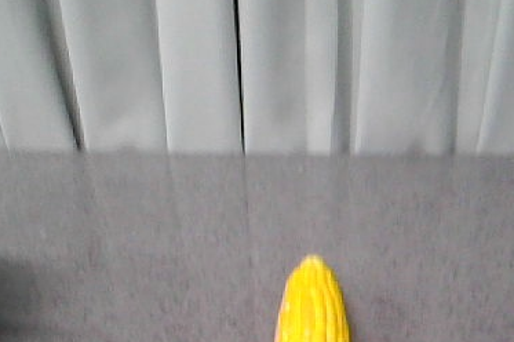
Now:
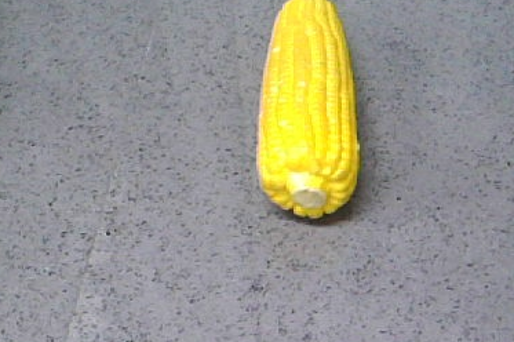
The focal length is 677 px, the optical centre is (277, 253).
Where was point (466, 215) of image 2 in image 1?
out of view
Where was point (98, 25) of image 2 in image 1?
[145, 288]
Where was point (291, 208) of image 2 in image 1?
out of view
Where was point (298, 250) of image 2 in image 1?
out of view
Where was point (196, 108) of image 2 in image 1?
out of view
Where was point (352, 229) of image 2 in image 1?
out of view
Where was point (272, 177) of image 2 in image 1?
out of view
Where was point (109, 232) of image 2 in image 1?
out of view
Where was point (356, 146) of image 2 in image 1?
out of view
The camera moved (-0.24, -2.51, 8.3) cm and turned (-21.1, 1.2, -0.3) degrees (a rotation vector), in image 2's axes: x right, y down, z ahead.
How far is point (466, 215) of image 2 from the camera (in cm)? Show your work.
Match in image 1: out of view, so can't triangulate
Depth ≈ 35.2 cm
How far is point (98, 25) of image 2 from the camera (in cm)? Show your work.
Match in image 1: (145, 288)
Lens distortion: small
Corrected for the turn = (145, 288) rotated by (21.1, -1.2, 0.3) degrees = (123, 30)
Parallax in x = 123 - 98 = 25 px
Pixels from centre = 123 - 277 = -154 px
Depth = (focal length × move right - pixels from centre × move ahead) / parallax = (677 × (-0.24) - (-154) × 8.3) / 25 = (-162.48 - (-1278.2)) / 25 = 1115.72 / 25 = 44.6 cm
